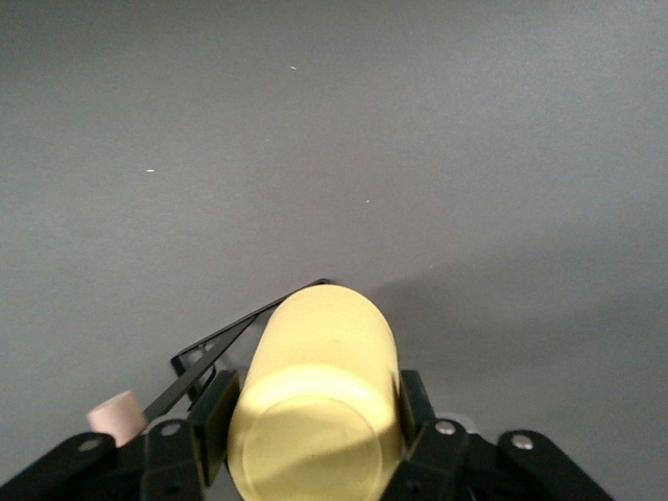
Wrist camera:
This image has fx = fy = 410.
Q: Depth estimate for the yellow cup at (314, 396), please. (in cm) Return JSON.
A: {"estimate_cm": 12.3}
Q: Estimate depth: the spot at (590, 290). (in cm) Return JSON.
A: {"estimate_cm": 29.8}
Q: Which is further off, the spot at (375, 144) or the spot at (110, 462)? Return JSON.
A: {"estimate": "spot at (375, 144)"}
Q: For this image, determine the depth of the spot at (563, 84). (in cm) Return JSON.
A: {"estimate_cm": 29.0}
Q: For this photo, is the spot at (601, 105) or the spot at (303, 301) closer to the camera? Return JSON.
A: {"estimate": "spot at (303, 301)"}
Q: What's the depth to the spot at (88, 348) (cm)? Return JSON.
A: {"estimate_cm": 30.5}
